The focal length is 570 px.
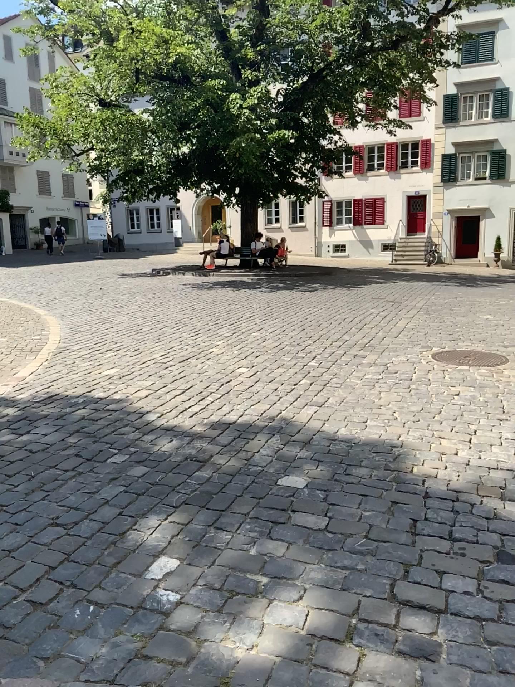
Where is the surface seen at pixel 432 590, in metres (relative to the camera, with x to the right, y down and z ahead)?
(0.71, 1.02, 2.34)

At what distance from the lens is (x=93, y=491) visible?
3.27 meters

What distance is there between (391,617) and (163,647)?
0.86 metres

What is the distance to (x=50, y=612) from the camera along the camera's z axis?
7.46 feet

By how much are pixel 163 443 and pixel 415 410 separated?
197 cm

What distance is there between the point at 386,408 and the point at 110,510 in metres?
2.39

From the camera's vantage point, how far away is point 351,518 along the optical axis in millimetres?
2926

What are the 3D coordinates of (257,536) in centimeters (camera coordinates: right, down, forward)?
(-1, 94, 277)

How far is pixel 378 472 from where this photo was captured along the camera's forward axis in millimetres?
3465

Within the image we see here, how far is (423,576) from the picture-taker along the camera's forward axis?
2.42 metres

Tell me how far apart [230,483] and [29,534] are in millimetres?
1112

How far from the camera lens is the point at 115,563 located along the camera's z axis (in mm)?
2578

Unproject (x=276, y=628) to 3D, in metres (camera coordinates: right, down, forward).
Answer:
(0.07, 1.07, 2.14)

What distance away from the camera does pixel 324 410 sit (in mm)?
4566

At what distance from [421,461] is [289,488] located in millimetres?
912

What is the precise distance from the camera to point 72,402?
4.90m

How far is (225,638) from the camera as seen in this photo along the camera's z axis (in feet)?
6.83
